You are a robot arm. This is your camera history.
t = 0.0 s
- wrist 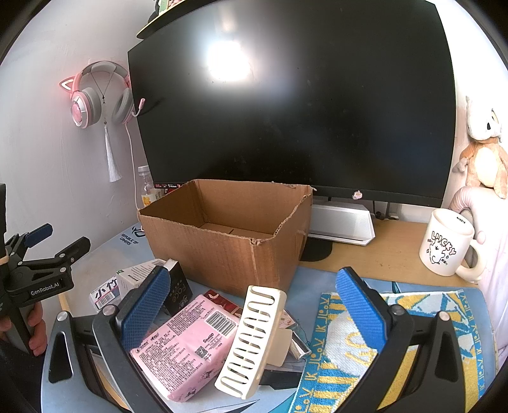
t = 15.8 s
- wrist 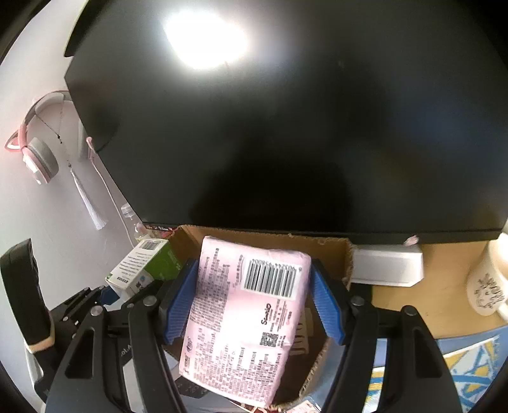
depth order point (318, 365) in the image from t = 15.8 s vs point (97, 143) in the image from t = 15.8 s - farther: point (97, 143) in the image from t = 15.8 s
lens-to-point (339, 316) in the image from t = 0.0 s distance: 0.191 m
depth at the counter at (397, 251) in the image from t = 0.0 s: 0.279 m
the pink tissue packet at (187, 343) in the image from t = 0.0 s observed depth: 0.140 m
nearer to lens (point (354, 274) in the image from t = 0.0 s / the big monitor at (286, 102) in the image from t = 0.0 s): point (354, 274) in the image from t = 0.0 s
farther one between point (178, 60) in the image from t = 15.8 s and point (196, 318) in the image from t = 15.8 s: point (178, 60) in the image from t = 15.8 s
